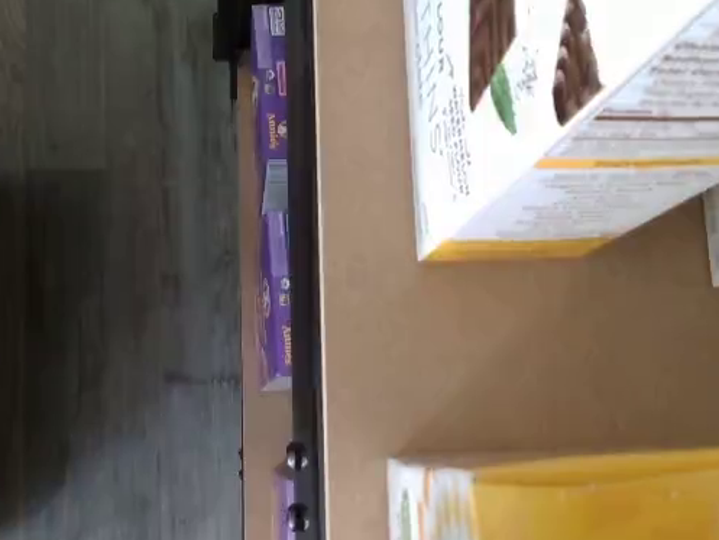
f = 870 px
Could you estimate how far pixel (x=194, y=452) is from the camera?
949 mm
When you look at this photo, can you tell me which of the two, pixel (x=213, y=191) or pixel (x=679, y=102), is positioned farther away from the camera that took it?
pixel (x=213, y=191)
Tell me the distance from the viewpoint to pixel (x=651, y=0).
124 mm
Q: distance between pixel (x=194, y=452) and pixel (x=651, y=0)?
886 mm
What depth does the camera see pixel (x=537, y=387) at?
264 mm
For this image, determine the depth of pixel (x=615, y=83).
137 mm
